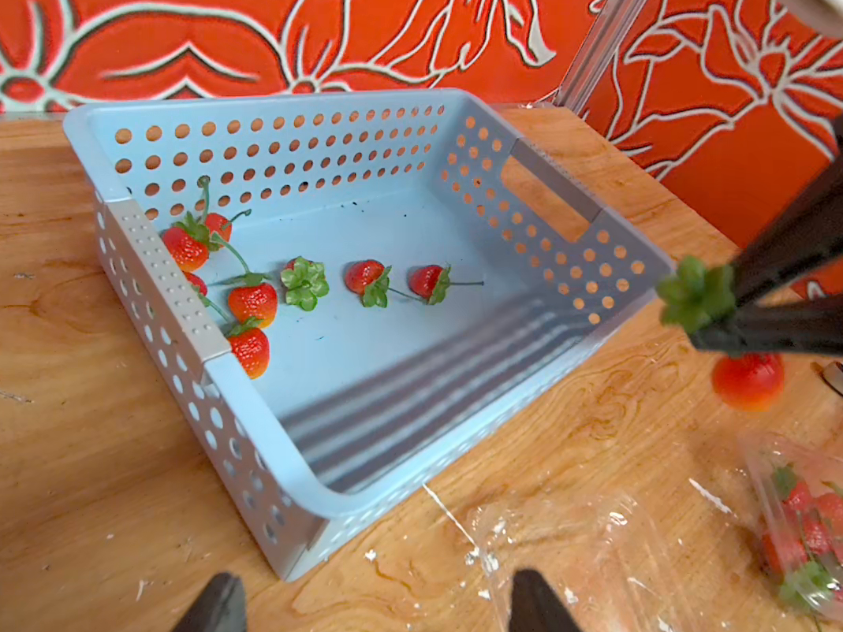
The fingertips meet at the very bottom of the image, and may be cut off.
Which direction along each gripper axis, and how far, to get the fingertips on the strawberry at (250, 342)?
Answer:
Left 6.3 centimeters, then down 5.1 centimeters, then forward 16.4 centimeters
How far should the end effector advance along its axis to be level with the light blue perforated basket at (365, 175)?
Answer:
Around 32.3 centimeters
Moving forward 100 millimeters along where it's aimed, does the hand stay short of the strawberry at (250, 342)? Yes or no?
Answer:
Yes
